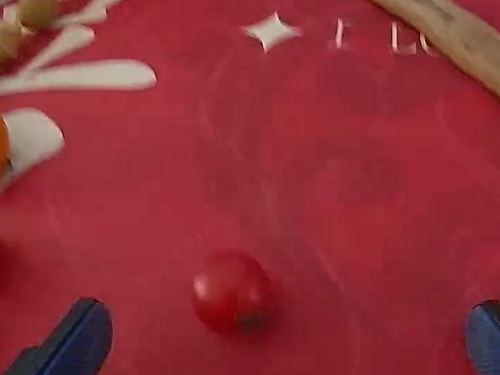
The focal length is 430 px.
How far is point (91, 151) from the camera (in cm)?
16.6
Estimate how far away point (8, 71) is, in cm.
20.9
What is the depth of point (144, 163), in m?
0.159
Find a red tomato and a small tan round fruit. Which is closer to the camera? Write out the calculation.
Red tomato: pixel (234, 300), depth ~ 11.2 cm
Small tan round fruit: pixel (37, 9), depth ~ 21.3 cm
Compare the depths: 11.2 < 21.3
Closer to the camera: red tomato
